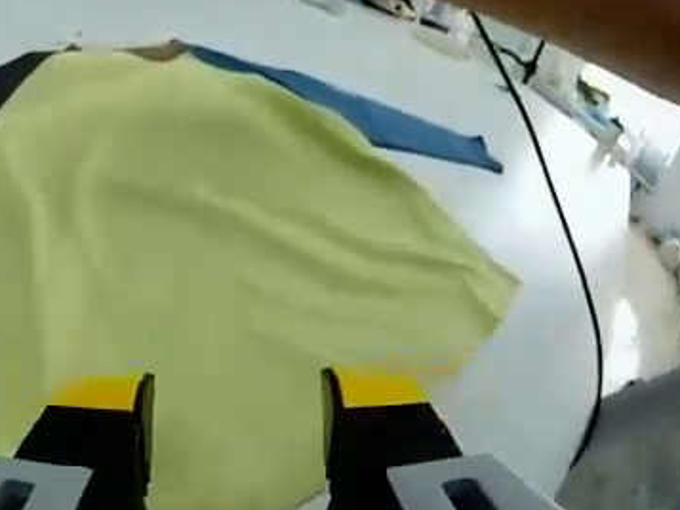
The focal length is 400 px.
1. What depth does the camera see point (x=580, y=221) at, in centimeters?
Depth: 55.1 centimetres.
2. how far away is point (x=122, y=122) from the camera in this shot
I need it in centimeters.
Its depth is about 24.8 centimetres.
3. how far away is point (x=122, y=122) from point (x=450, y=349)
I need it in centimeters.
That's roughly 27.1 centimetres.
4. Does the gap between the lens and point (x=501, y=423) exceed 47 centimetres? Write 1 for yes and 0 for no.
0
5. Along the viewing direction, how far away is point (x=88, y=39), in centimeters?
Around 32.8 centimetres.
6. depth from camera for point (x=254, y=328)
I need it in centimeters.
About 19.2 centimetres from the camera.
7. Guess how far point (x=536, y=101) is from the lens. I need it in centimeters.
I'd estimate 136.5 centimetres.
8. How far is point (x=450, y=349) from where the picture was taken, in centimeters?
It's about 24.3 centimetres away.
